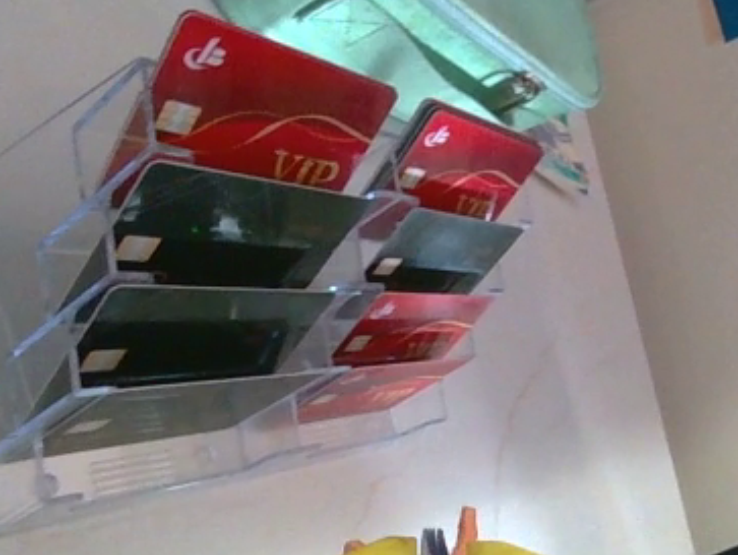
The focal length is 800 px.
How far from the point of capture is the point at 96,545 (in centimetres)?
25.4

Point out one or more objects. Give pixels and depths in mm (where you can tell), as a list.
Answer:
- credit cards [271, 135]: 231 mm
- clear tray [7, 480]

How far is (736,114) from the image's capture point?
73.8cm

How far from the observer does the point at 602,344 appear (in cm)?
61.9

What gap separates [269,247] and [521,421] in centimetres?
28.7

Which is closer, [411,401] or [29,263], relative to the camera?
[29,263]

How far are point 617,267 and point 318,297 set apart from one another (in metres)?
0.49

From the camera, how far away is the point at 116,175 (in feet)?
0.65

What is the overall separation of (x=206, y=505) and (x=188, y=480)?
0.038 ft

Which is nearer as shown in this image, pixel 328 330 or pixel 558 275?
pixel 328 330

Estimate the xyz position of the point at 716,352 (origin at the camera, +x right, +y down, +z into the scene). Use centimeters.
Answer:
(32.9, 7.1, 73.2)

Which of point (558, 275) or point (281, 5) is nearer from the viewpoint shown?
point (281, 5)

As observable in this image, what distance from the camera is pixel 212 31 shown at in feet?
0.64

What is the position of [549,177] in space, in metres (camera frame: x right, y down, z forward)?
(0.140, -0.077, 0.611)

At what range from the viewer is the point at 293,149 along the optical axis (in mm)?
241

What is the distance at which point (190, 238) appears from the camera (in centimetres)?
22.2

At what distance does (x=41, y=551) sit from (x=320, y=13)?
0.25 meters

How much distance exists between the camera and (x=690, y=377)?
0.74m
